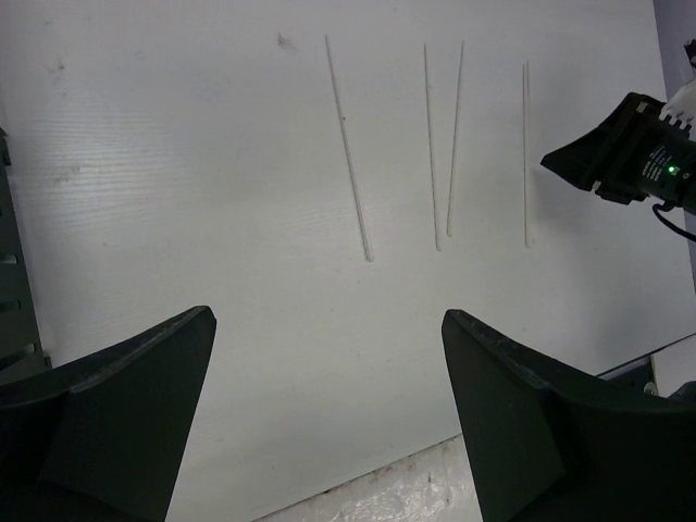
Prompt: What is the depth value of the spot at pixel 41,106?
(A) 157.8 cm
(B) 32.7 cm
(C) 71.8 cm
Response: (B)

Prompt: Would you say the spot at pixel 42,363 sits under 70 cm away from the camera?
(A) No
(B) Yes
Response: (B)

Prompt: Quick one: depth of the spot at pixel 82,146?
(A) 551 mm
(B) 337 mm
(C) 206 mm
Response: (B)

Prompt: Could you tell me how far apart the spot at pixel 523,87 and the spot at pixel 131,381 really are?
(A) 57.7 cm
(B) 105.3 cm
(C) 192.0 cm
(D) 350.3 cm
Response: (A)

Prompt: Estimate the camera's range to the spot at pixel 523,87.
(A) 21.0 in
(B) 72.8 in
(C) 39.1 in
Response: (A)

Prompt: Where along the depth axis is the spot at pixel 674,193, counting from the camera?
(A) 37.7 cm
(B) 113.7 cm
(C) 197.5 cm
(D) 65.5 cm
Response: (A)

